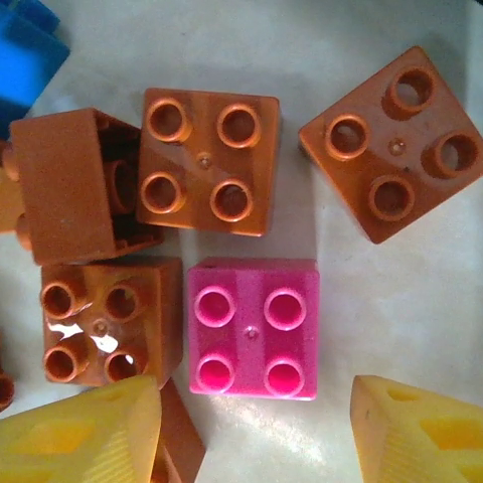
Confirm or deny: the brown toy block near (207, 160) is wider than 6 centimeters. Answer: Nope.
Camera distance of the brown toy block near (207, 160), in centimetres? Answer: 9 centimeters.
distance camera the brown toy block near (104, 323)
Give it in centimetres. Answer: 10 centimeters.
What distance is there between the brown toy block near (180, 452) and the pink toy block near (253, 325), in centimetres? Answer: 4 centimeters.
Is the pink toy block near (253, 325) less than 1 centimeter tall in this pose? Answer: Nope.
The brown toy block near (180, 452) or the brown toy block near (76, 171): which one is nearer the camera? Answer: The brown toy block near (76, 171).
